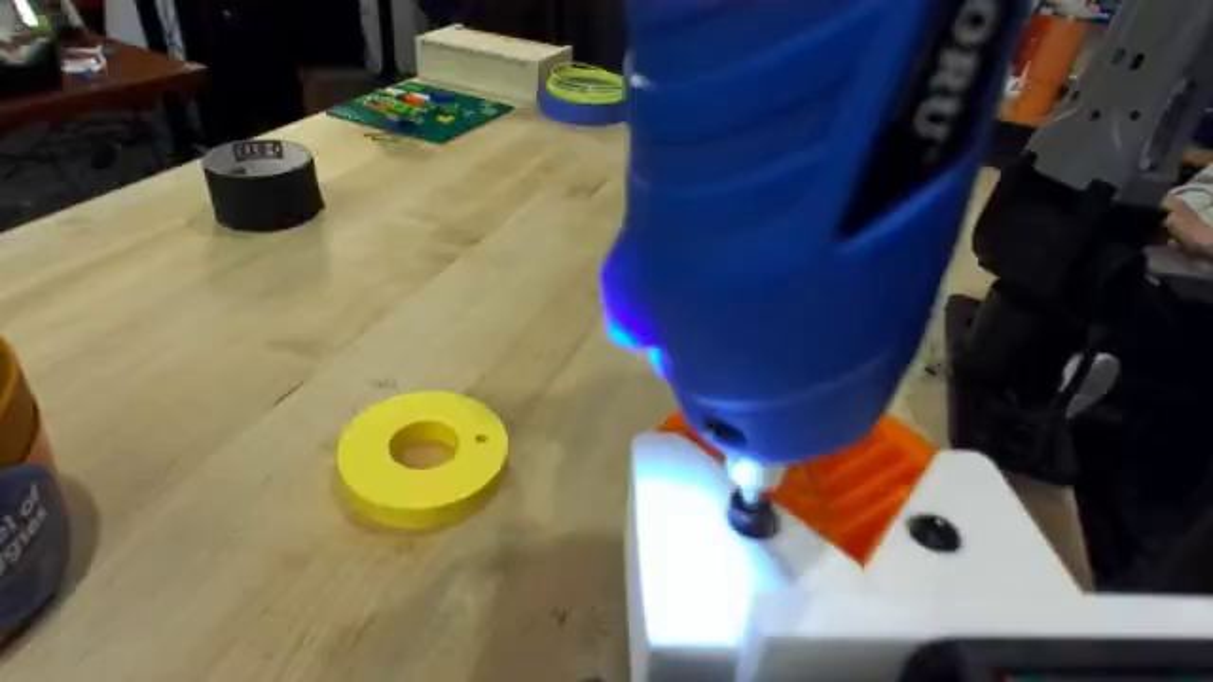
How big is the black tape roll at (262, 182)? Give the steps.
Physical span: about 8.3 cm
Edges: (210, 196), (315, 172)
Span in pixels = sqrt((315 - 210)^2 + (196 - 172)^2) = 108 px
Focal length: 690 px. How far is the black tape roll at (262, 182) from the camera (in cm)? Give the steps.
Distance = focal length * physical span / span in pixels = 690 * 8.3 / 108 = 53.0 cm
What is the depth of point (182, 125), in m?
2.53
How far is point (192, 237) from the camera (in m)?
0.55
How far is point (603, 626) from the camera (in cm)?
30.9
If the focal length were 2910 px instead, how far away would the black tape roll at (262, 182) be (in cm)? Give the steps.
Distance = focal length * physical span / span in pixels = 2910 * 8.3 / 108 = 223.6 cm
